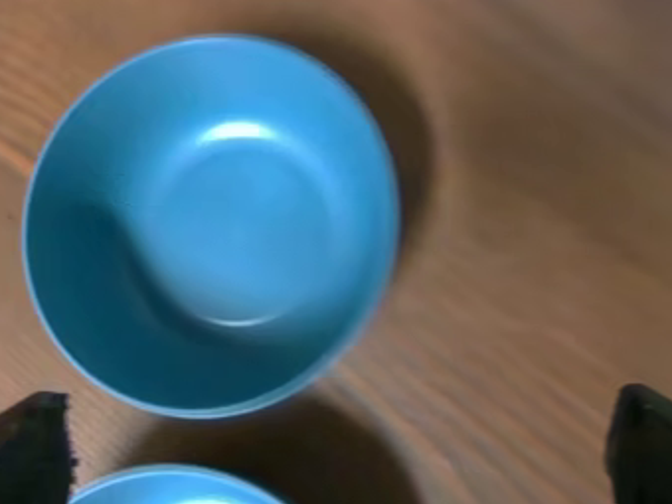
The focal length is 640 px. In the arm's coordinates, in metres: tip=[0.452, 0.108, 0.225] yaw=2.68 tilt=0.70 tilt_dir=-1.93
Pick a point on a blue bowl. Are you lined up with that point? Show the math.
Blue bowl: pixel (210, 212)
Going straight down, the gripper lands at: (363, 375)
Gap right in the image ≈ -0.081 m
Gap up in the image ≈ 0.084 m
Image right, in the arm's axes = (cos(yaw), sin(yaw)) = (cos(2.68), sin(2.68)) = (-0.895, 0.445)
Image up, in the arm's axes = (-sin(yaw), cos(yaw)) = (-0.445, -0.895)
Move = gap right × image right + gap up × image up = -0.081 × (-0.895, 0.445) + 0.084 × (-0.445, -0.895) = (0.035, -0.111) m
New position = tip + move = (0.452, 0.108) + (0.035, -0.111) = (0.487, -0.003) m
Length of the move = √(0.035² + (-0.111)²) = 0.116 m
Lined up (within 0.02 m)? 0.116 ≥ 0.02, so no
